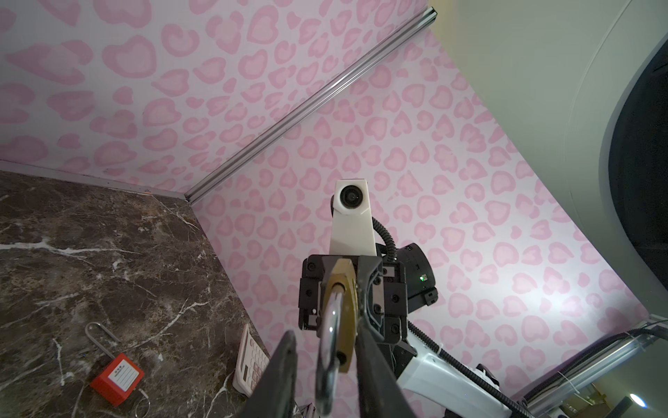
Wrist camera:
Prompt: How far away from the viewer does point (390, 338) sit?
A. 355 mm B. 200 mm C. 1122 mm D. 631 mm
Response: B

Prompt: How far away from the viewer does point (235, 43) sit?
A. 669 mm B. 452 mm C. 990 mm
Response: B

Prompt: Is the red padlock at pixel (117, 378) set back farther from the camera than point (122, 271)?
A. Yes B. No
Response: B

